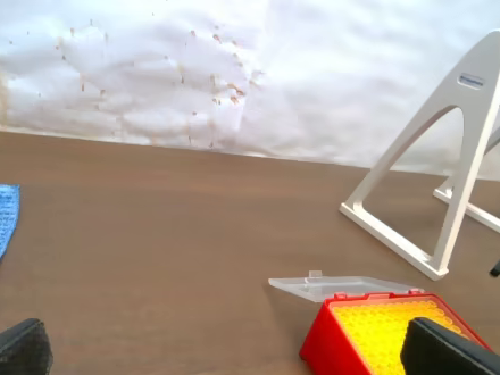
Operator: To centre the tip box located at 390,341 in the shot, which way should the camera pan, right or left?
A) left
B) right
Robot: B
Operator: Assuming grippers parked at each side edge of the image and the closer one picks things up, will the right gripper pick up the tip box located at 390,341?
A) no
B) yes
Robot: B
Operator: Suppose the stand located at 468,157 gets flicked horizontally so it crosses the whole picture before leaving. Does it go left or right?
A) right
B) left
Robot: B
